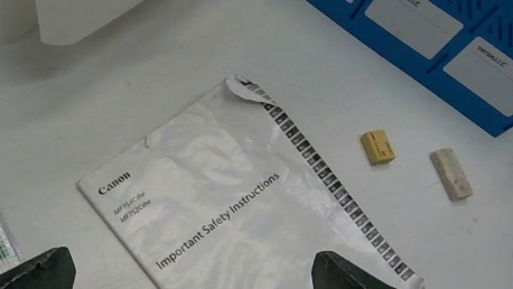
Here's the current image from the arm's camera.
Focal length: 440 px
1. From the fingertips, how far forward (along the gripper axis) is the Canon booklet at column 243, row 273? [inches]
4.2 inches
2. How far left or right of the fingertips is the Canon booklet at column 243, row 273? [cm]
Right: 3.5 centimetres
